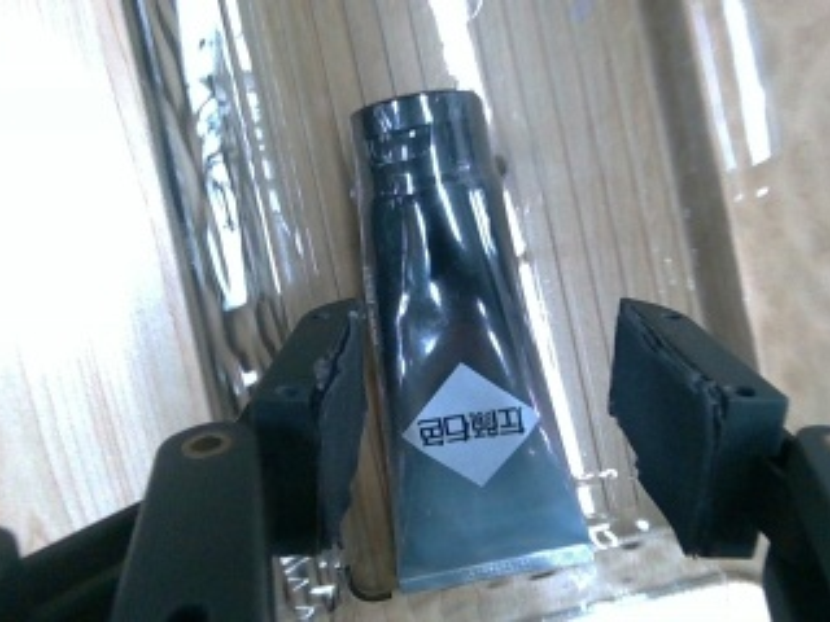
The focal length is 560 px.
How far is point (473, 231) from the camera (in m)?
0.143
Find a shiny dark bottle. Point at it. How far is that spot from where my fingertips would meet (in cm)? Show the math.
Where the fingertips would meet: at (484, 353), depth ≈ 11.2 cm
Shiny dark bottle: at (483, 504), depth ≈ 14.3 cm
Ahead = object depth − fingertip depth = 14.3 − 11.2 = 3.1 cm
Right of the fingertips ≈ 0.2 cm
Down from the fingertips ≈ 4.1 cm
Straight-line distance = √(ahead² + right² + down²) = √(3.1² + 0.2² + 4.1²) = 5.1 cm
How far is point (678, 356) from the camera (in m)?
0.082
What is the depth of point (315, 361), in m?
0.081
